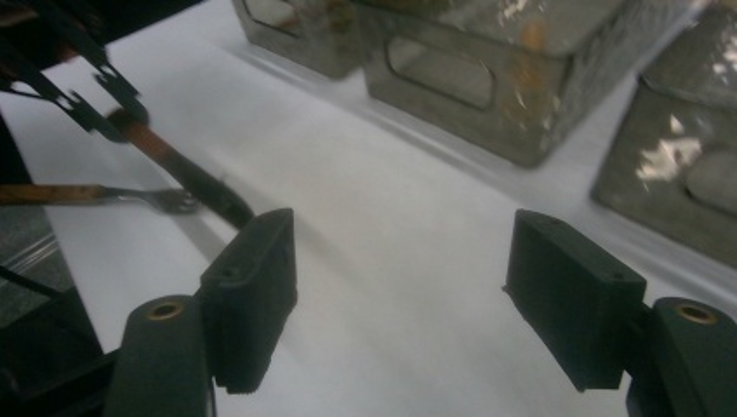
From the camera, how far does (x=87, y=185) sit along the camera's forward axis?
10.66 inches

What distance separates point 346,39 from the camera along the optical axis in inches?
12.13

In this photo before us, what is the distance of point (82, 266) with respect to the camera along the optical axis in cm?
23.6

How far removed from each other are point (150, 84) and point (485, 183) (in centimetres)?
33.6

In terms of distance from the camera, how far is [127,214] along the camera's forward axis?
260 millimetres

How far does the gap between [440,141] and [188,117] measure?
0.218 metres

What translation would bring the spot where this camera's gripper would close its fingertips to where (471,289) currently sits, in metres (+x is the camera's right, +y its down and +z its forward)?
(0.044, 0.034, 0.078)

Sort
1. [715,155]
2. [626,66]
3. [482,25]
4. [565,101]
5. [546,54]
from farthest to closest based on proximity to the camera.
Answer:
[482,25], [626,66], [565,101], [546,54], [715,155]

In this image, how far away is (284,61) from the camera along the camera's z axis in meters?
0.362

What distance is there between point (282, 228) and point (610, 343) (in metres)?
0.070

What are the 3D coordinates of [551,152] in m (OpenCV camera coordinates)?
(0.116, -0.036, 0.237)

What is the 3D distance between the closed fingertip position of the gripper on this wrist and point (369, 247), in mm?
104

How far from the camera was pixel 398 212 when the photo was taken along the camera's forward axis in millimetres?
228

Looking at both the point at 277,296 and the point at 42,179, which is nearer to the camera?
the point at 277,296

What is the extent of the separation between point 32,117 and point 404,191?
0.373m

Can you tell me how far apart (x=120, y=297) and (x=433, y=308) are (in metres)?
0.177

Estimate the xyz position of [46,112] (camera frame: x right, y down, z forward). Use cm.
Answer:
(-31.0, -9.3, 36.2)

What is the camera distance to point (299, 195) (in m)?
0.248

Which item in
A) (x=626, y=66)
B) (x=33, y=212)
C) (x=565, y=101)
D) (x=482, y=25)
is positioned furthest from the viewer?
(x=33, y=212)

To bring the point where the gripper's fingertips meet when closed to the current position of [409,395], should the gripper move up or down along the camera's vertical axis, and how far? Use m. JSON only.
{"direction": "down", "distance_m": 0.075}

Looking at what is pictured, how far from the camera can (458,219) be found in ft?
0.718

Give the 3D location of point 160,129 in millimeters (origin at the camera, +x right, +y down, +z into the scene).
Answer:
(-177, -68, 320)

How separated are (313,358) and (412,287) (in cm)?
6.0

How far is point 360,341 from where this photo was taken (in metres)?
0.182

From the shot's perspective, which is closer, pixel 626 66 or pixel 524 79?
pixel 524 79

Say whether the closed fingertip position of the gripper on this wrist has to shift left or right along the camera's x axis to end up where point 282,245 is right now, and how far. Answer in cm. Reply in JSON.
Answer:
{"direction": "left", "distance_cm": 2.8}
